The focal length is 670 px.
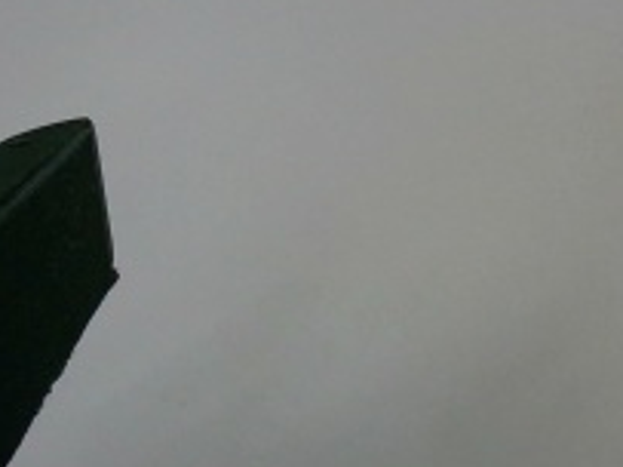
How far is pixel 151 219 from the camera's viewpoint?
0.243m

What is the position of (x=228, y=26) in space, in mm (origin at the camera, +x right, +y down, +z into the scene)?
(-42, -106, 335)

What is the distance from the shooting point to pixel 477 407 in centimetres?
18.4

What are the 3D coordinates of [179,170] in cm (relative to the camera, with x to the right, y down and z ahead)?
(-5.1, -2.5, 26.1)

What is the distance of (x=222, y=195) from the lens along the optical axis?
25.0 centimetres

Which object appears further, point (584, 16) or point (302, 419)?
point (584, 16)

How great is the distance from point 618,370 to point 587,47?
0.174m

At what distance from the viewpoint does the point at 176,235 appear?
237 millimetres

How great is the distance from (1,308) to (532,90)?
0.831 feet

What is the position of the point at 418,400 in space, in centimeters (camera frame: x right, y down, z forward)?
(3.0, 4.6, 18.7)

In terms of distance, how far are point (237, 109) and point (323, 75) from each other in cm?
4.3

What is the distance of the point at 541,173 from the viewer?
0.245 metres

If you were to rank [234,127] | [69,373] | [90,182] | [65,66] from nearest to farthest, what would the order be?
1. [90,182]
2. [69,373]
3. [234,127]
4. [65,66]

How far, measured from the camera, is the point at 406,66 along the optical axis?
300mm

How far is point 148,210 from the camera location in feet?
0.809

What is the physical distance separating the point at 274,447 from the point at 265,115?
5.77 inches

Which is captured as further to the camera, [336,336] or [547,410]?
[336,336]

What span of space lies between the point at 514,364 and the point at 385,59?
16.6 centimetres

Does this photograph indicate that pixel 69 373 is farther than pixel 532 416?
Yes

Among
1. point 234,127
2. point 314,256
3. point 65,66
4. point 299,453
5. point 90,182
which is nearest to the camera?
point 90,182

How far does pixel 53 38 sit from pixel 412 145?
0.198 m

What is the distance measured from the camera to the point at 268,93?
29.2cm

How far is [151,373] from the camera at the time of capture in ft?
0.655
